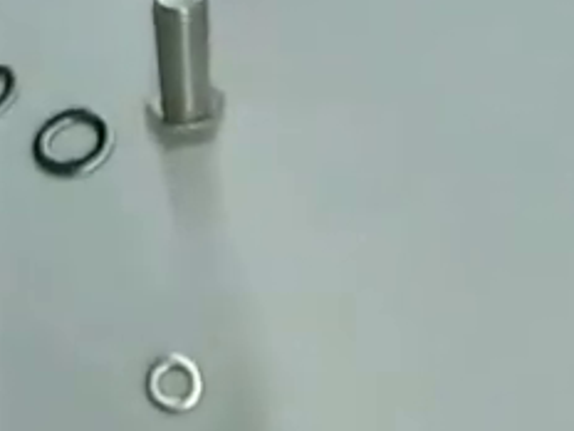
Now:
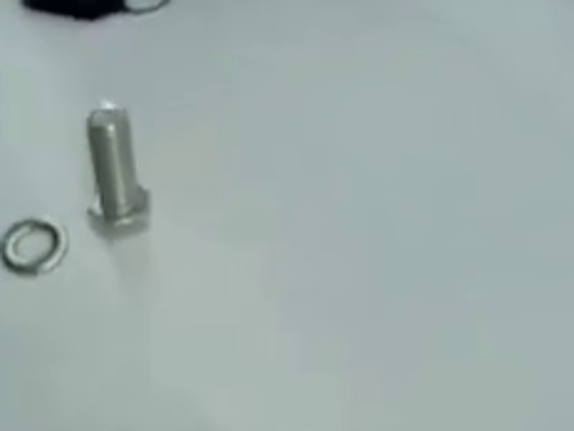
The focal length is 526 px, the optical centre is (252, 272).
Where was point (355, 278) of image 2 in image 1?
[448, 244]
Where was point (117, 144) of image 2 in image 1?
[189, 32]
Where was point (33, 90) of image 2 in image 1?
out of view
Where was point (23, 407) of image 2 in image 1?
[30, 333]
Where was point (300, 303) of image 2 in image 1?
[379, 262]
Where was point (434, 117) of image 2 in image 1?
[562, 73]
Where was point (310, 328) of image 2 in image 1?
[385, 296]
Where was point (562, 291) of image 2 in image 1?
out of view
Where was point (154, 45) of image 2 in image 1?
out of view
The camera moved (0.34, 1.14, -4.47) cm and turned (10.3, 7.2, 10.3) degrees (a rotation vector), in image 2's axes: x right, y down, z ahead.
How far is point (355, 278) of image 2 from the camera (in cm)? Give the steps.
In image 1: (448, 244)
Lens distortion: too large to triangulate
Estimated depth ≈ 26.0 cm
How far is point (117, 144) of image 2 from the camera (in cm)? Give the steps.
In image 1: (189, 32)
Lens distortion: too large to triangulate
Estimated depth ≈ 22.2 cm
